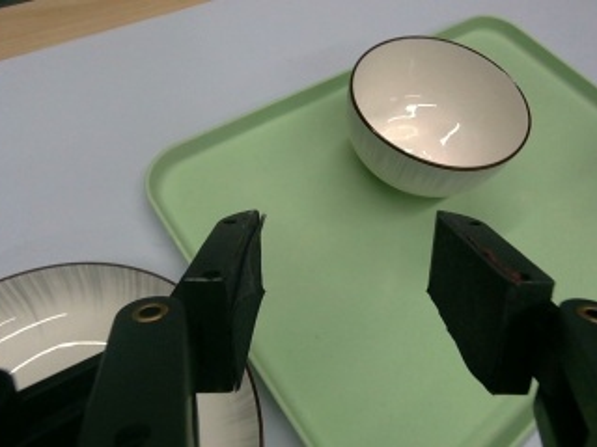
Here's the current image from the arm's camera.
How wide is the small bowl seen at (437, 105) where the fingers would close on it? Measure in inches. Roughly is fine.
Width-wise, the small bowl seen at (437, 105) comes in at 4 in.
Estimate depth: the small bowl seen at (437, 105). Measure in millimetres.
The small bowl seen at (437, 105) lies at roughly 298 mm from the camera.
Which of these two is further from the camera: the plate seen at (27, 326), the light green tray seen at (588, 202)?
Given the plate seen at (27, 326) and the light green tray seen at (588, 202), the farther one from the lens is the light green tray.
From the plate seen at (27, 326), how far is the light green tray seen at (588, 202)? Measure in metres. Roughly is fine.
A straight line from the plate seen at (27, 326) to the light green tray seen at (588, 202) would be 0.38 m long.
